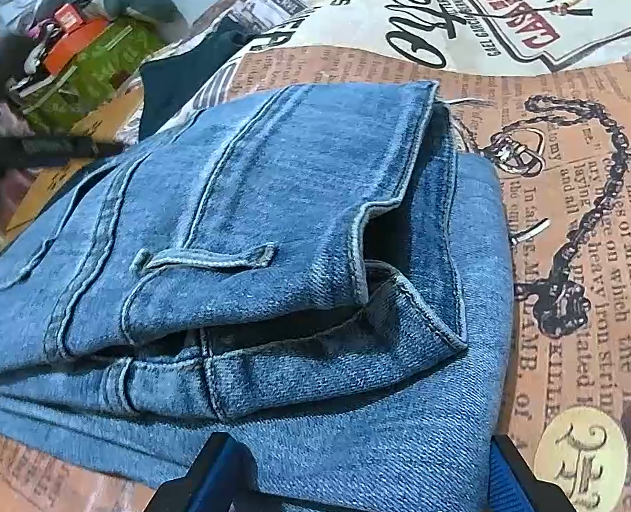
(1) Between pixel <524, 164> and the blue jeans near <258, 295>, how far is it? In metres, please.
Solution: 0.185 m
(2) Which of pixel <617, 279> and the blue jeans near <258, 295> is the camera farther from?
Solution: Pixel <617, 279>
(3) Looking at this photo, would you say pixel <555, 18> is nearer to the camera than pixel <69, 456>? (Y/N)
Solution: N
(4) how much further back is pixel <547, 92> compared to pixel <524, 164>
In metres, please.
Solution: 0.051 m
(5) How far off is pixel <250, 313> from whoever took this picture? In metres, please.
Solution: 0.111 m
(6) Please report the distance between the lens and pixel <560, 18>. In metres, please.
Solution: 0.321 m
